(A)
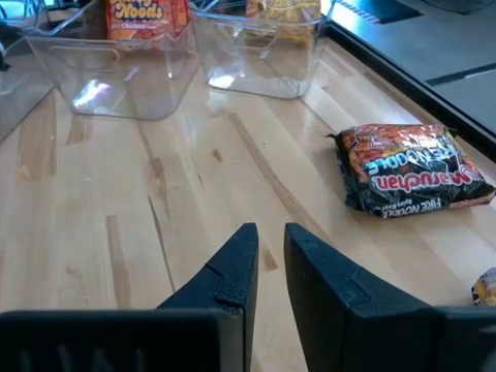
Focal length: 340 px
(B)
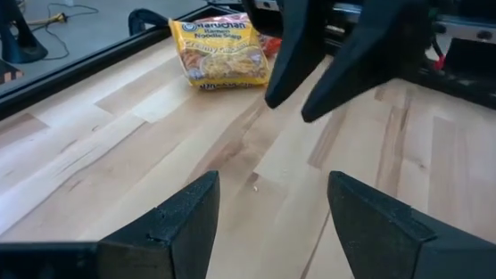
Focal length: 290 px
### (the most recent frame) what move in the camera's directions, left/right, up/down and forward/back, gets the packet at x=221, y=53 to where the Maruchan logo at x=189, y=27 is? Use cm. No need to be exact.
5 cm to the left, then 4 cm up, then 1 cm forward

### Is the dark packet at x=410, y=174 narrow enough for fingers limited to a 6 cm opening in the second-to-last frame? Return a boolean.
false

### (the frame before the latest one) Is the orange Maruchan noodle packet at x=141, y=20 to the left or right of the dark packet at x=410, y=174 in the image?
left

